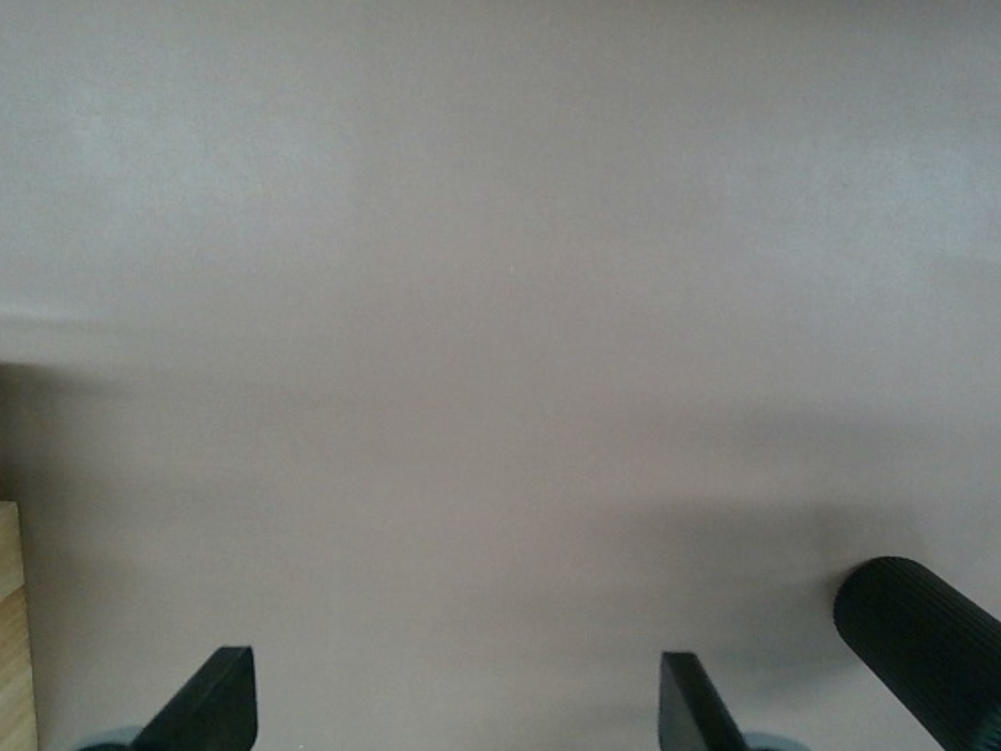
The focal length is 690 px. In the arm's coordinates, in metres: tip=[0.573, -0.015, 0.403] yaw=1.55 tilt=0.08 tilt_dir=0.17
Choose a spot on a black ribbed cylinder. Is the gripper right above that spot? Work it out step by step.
Black ribbed cylinder: at (982, 689)
Where the gripper would land: (483, 391)
Gap right in the image ≈ 0.322 m
Gap up in the image ≈ -0.174 m
Image right, in the arm's axes = (cos(yaw), sin(yaw)) = (cos(1.55), sin(1.55)) = (0.021, 1.000)
Image up, in the arm's axes = (-sin(yaw), cos(yaw)) = (-1.000, 0.021)
Move = gap right × image right + gap up × image up = 0.322 × (0.021, 1.000) + (-0.174) × (-1.000, 0.021) = (0.181, 0.318) m
Target = tip + move = (0.573, -0.015) + (0.181, 0.318) = (0.754, 0.303) m
Distance to move = √(0.181² + 0.318²) = 0.366 m
Lined up (within 0.02 m)? 0.366 ≥ 0.02, so no
